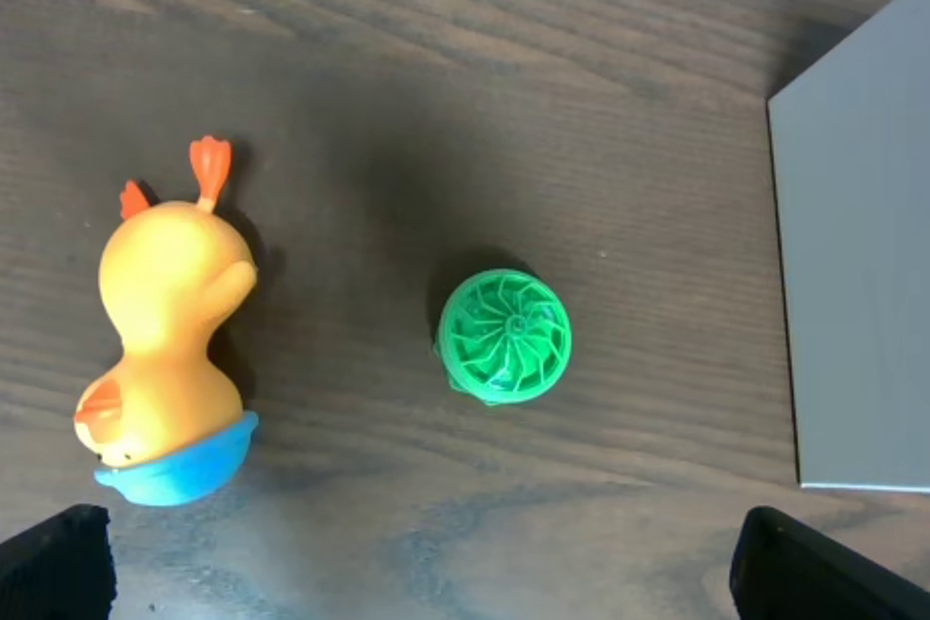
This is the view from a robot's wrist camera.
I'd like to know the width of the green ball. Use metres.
~0.053 m

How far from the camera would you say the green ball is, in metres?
~0.243 m

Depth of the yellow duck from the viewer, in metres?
~0.215 m

